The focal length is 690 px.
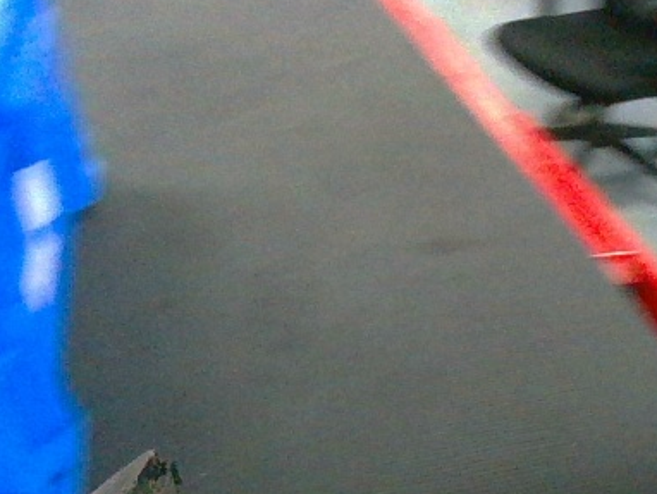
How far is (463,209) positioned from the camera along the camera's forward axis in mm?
521

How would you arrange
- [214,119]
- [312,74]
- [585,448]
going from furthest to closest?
[312,74] > [214,119] > [585,448]

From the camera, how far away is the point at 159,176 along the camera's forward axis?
1.818 ft

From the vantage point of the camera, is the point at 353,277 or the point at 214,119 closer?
the point at 353,277

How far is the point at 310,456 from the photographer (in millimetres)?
336

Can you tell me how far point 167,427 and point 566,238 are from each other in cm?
30.5

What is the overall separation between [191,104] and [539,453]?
1.542 feet

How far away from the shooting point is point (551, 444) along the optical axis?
34.2 cm

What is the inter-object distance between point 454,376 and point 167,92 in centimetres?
44.3

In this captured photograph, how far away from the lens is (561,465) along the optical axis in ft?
1.095

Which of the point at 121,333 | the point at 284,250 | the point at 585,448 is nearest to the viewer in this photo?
the point at 585,448

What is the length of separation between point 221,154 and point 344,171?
0.342 feet

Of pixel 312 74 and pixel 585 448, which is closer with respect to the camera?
pixel 585 448

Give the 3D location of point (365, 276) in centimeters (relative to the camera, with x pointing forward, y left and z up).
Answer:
(45.2, -2.4, -2.0)

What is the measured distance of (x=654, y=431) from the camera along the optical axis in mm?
350

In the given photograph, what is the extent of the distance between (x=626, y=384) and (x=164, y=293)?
282 millimetres

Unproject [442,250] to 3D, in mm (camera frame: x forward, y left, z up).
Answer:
(475, -79, -3)

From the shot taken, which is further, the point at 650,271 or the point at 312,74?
the point at 312,74

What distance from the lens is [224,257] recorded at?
46.7 centimetres

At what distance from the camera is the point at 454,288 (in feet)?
1.448

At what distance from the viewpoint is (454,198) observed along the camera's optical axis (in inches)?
20.99

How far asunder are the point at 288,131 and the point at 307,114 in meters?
0.039

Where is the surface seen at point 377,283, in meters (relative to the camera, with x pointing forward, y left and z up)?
(0.445, -0.032, -0.024)
